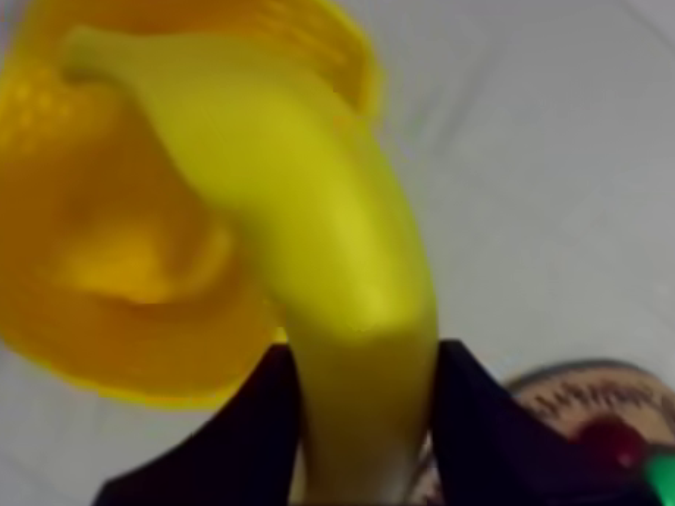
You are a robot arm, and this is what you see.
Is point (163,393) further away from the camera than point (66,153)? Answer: no
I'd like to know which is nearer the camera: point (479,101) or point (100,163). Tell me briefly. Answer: The closer one is point (100,163).
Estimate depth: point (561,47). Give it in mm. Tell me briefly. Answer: Point (561,47) sits about 407 mm away.
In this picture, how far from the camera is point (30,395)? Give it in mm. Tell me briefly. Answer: 354 mm or so.
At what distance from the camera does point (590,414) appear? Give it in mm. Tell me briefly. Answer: Roughly 397 mm from the viewpoint.
